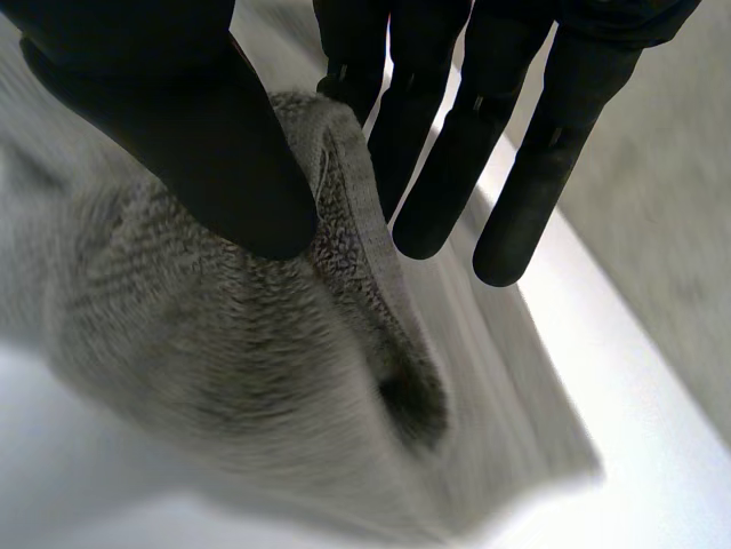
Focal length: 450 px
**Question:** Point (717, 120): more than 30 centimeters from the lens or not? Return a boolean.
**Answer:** True

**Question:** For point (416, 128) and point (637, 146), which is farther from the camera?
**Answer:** Point (637, 146).

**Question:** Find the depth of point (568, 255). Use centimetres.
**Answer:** Approx. 54.9 centimeters.

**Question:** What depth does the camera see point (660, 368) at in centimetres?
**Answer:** Approx. 53.7 centimeters.

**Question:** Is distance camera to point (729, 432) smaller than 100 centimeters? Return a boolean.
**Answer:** True

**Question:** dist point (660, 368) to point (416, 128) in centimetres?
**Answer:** Approx. 55.2 centimeters.

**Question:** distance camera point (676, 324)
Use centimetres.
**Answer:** Approx. 56.0 centimeters.

